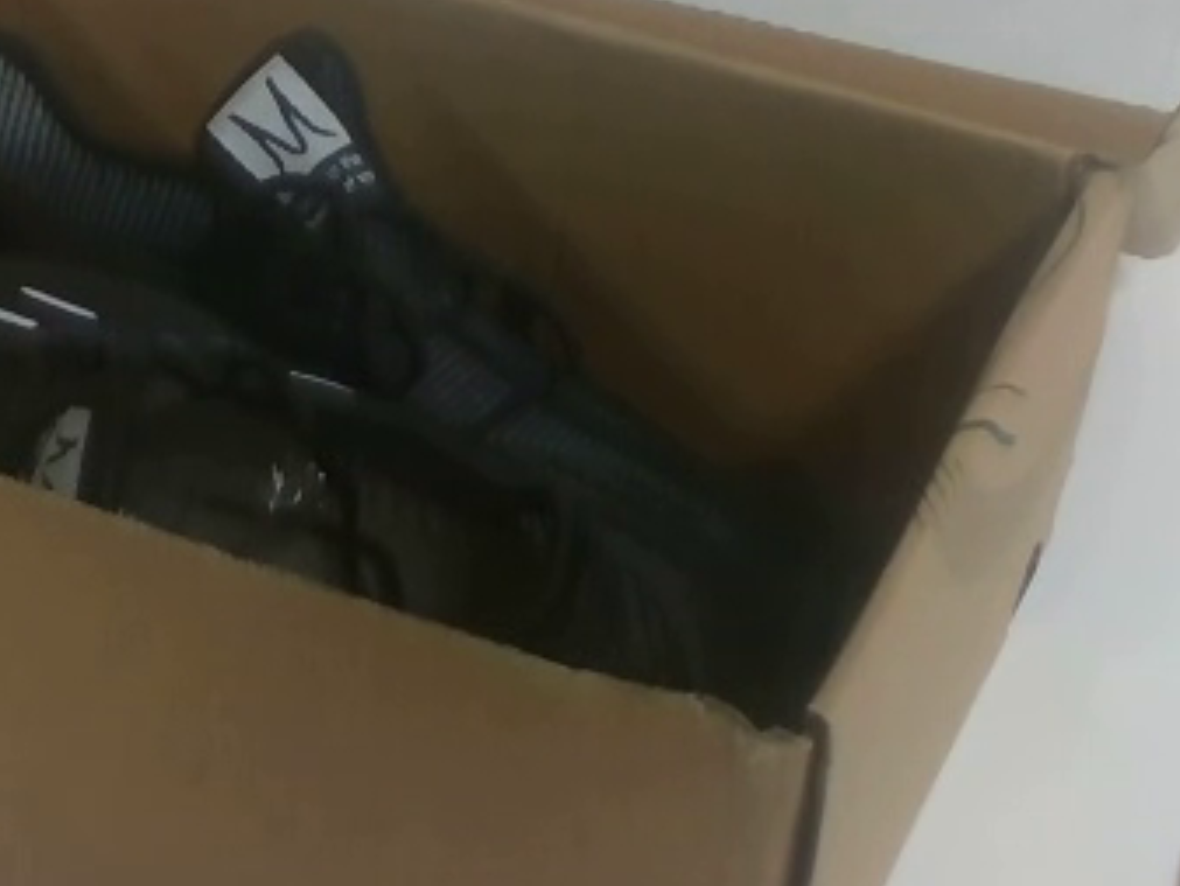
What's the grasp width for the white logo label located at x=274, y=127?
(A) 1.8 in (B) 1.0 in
(B) 1.0 in

